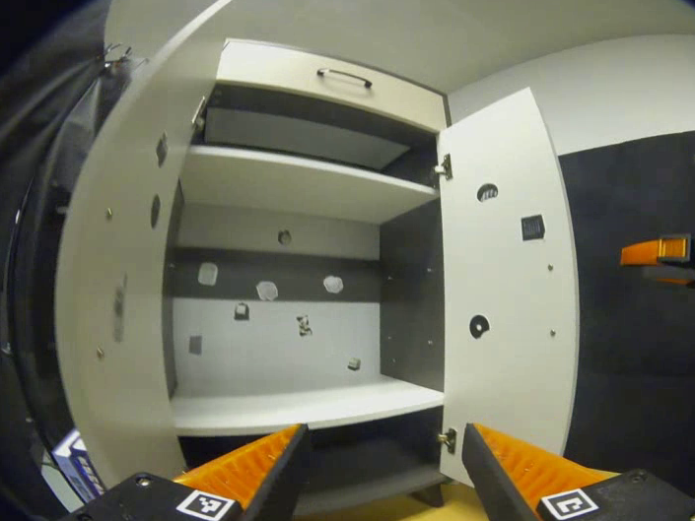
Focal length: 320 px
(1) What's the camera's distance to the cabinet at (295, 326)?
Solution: 0.671 metres from the camera.
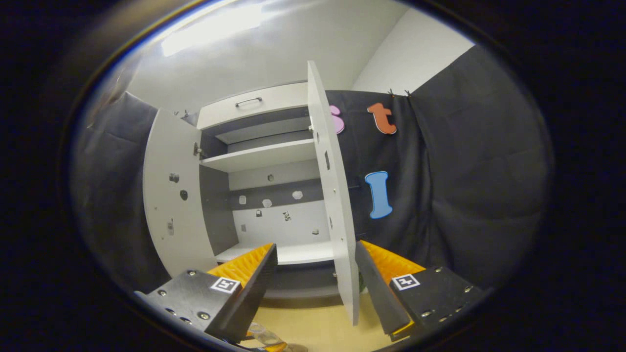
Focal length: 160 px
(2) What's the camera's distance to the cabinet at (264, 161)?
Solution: 0.672 metres from the camera.
